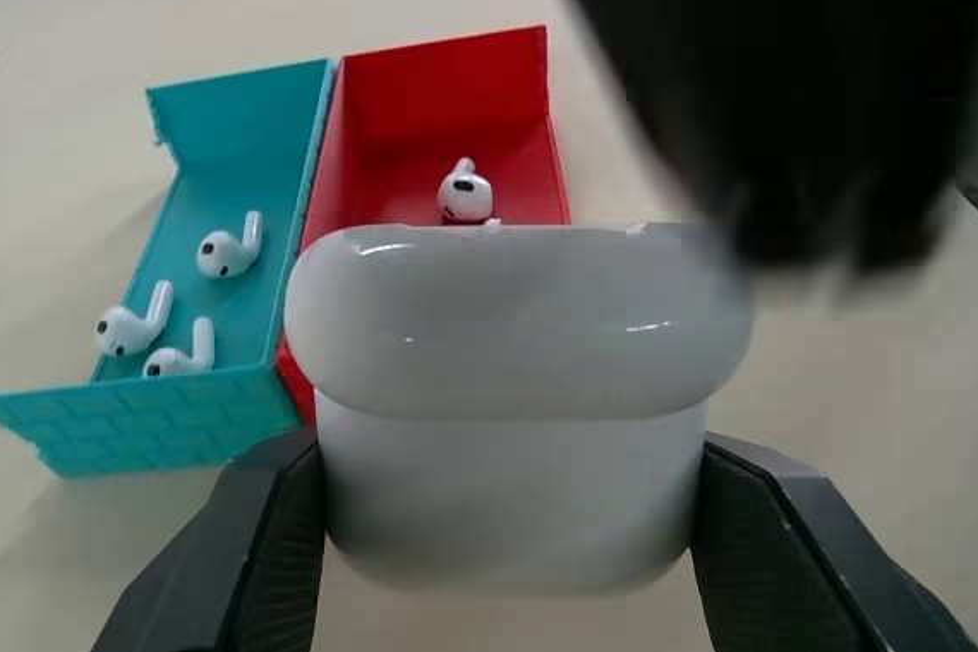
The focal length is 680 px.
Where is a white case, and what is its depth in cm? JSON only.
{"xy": [512, 405], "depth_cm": 7.7}
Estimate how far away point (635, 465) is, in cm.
8.1
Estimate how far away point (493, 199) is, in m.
0.274
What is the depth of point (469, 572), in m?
0.086
